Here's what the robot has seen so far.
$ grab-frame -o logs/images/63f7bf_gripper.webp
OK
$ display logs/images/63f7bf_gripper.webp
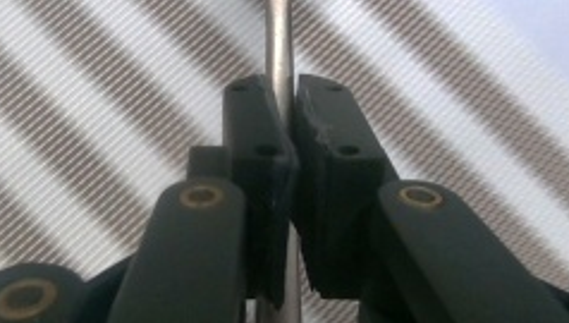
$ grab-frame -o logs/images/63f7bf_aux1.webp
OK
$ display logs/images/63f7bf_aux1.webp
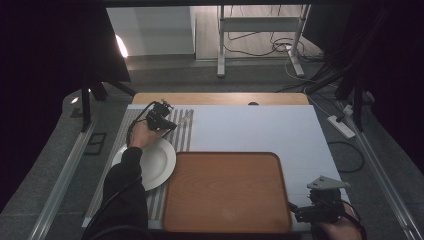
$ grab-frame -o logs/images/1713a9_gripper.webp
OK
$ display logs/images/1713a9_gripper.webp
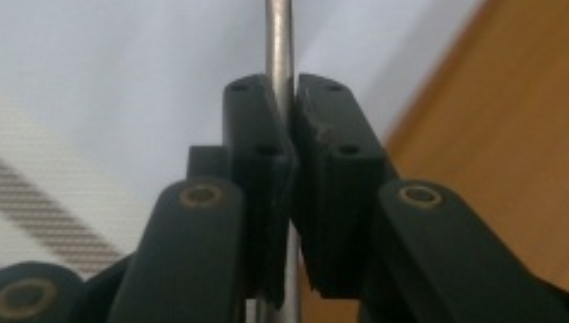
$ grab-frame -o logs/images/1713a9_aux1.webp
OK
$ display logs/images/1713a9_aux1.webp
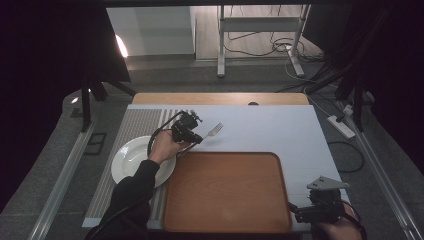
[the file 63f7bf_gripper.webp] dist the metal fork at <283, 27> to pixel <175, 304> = 0.069 metres
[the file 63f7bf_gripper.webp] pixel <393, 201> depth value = 0.079 metres
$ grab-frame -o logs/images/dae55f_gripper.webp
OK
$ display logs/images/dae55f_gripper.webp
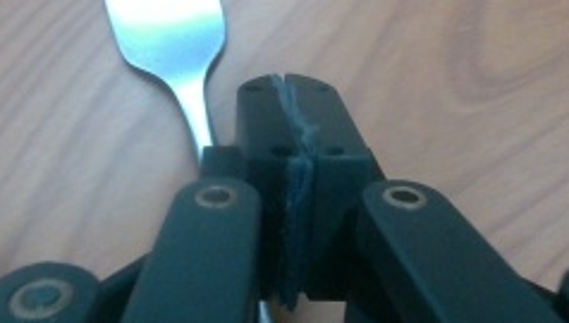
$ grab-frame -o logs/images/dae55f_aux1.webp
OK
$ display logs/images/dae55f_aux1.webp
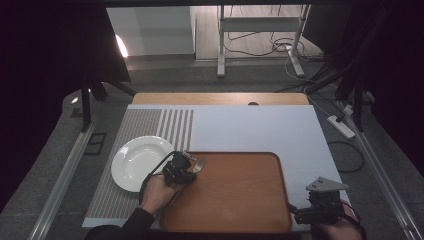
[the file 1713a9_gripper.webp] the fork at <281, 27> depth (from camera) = 0.107 metres
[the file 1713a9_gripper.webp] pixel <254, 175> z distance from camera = 0.086 metres
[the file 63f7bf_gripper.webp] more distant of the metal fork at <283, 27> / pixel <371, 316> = the metal fork at <283, 27>
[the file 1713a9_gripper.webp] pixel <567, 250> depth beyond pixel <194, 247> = 0.091 metres
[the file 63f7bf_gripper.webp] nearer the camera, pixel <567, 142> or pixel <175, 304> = pixel <175, 304>
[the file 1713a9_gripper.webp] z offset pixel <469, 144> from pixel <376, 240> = 0.078 metres
